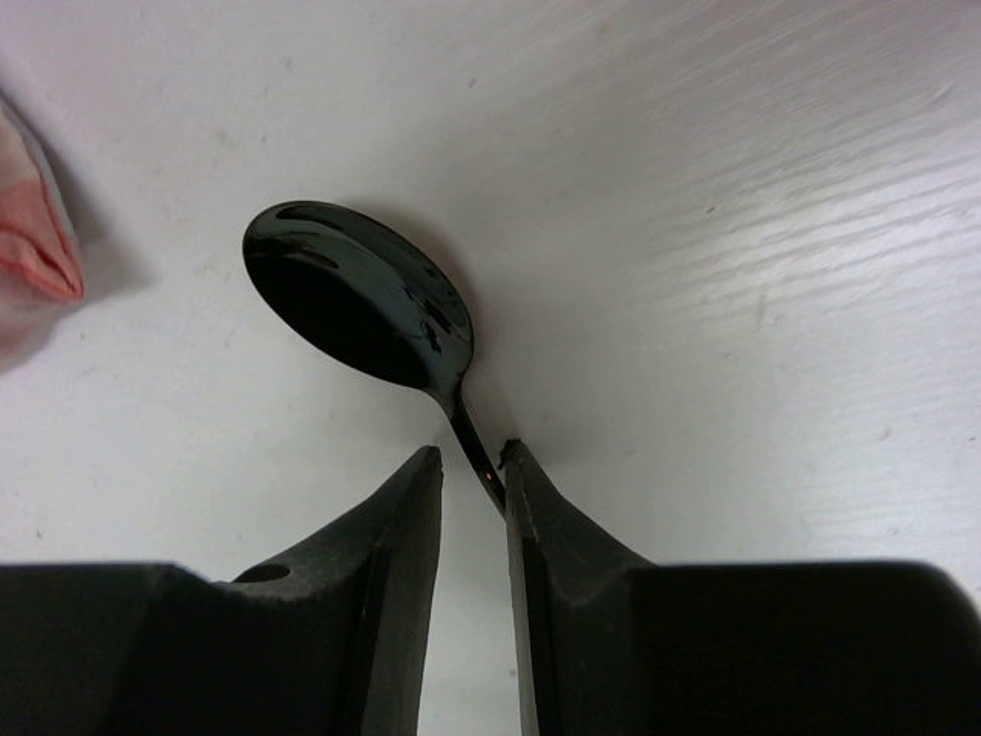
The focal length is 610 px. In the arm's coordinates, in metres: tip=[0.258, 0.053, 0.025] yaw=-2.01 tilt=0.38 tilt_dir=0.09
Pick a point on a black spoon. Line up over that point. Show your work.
Black spoon: at (360, 315)
Spot straight below the gripper: (472, 450)
Error right in the picture ≈ -0.019 m
Error up in the picture ≈ 0.042 m
Picture right, in the arm's axes = (cos(yaw), sin(yaw)) = (cos(-2.01), sin(-2.01)) = (-0.425, -0.905)
Picture up, in the arm's axes = (-sin(yaw), cos(yaw)) = (0.905, -0.425)
Move = error right × picture right + error up × picture up = -0.019 × (-0.425, -0.905) + 0.042 × (0.905, -0.425) = (0.046, -0.001) m
New position = tip + move = (0.258, 0.053) + (0.046, -0.001) = (0.304, 0.052) m
Length of the move = √(0.046² + (-0.001)²) = 0.046 m
Lined up to begin with (within 0.02 m)? 0.046 ≥ 0.02, so no
